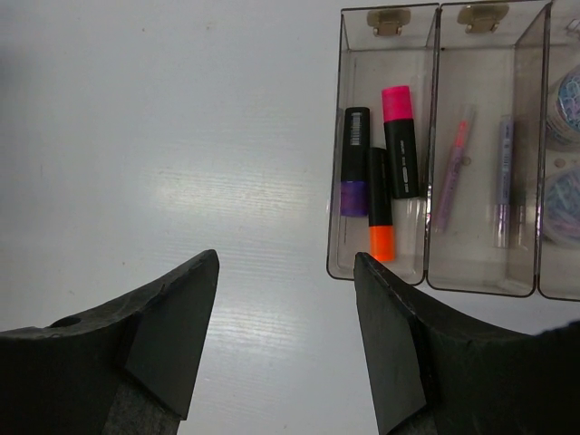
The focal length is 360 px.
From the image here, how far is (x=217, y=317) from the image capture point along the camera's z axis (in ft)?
1.23

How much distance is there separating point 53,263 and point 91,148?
144 millimetres

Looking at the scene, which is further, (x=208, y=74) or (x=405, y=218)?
(x=208, y=74)

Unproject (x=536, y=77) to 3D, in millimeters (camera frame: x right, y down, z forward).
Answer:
(194, -112, 286)

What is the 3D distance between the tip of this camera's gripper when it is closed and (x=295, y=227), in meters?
0.21

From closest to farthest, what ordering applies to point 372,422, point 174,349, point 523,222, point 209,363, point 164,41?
point 174,349, point 523,222, point 372,422, point 209,363, point 164,41

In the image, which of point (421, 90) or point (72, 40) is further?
point (72, 40)

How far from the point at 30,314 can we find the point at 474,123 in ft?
1.76

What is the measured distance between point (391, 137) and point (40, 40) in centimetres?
44.7

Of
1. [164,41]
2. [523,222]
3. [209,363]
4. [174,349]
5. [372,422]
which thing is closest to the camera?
[174,349]

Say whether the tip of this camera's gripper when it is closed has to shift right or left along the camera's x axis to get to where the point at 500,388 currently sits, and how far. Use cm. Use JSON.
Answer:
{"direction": "right", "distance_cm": 3.2}

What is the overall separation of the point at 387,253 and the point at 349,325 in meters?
0.08

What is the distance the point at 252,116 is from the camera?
377 mm

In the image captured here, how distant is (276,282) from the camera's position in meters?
0.36

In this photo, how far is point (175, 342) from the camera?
0.10m

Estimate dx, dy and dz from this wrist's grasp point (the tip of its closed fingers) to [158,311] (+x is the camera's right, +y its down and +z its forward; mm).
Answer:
(-29, 5, -62)

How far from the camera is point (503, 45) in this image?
32.8 cm

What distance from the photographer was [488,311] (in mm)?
322

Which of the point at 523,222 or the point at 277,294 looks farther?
the point at 277,294

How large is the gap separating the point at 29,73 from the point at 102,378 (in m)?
0.52

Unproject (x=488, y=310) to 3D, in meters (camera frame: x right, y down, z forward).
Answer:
(0.175, 0.086, 0.322)

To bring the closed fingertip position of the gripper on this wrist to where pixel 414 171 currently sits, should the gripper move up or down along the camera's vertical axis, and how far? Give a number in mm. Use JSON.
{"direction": "up", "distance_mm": 59}

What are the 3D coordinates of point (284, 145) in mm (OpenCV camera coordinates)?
(-14, -73, 369)

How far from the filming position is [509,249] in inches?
12.54

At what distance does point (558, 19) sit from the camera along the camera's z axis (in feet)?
0.94

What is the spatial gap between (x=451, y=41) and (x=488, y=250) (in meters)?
0.20

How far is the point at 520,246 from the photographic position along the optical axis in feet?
0.99
